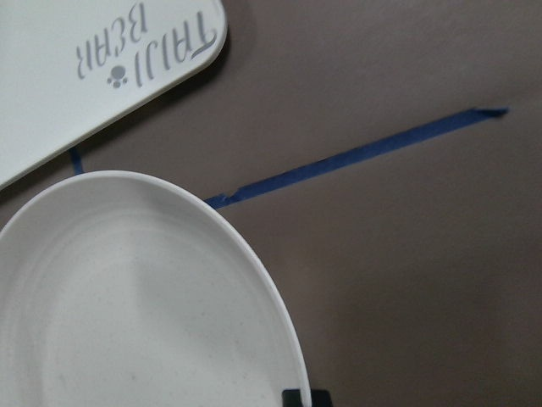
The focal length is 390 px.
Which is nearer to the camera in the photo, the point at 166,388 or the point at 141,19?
the point at 166,388

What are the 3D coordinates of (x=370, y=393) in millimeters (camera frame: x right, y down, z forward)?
(65, 127, 260)

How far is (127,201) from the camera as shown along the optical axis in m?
0.211

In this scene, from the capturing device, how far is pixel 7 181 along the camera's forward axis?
35.5cm

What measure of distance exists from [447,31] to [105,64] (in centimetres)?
26.7

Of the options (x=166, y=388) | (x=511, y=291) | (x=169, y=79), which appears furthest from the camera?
(x=169, y=79)

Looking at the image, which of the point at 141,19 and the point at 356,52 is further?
the point at 141,19

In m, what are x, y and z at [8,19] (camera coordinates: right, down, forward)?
(-0.252, -0.174, 0.372)

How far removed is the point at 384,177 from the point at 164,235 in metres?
0.145

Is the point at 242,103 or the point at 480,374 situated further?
the point at 242,103

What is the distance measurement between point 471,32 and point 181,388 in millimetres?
267

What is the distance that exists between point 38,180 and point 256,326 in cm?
27.3

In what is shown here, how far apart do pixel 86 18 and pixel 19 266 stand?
0.232m

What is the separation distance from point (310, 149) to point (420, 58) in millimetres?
92

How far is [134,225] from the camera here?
0.728ft

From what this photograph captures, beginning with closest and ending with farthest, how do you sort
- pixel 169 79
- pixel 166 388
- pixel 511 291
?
pixel 166 388 → pixel 511 291 → pixel 169 79

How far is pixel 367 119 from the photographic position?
0.865 ft

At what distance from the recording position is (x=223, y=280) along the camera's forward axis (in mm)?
211

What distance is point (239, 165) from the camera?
0.961 feet

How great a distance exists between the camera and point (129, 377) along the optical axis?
204 millimetres

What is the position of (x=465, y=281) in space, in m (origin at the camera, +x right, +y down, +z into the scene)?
(0.120, 0.049, 0.243)

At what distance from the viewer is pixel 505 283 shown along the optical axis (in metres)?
0.236

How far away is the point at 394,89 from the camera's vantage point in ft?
0.848
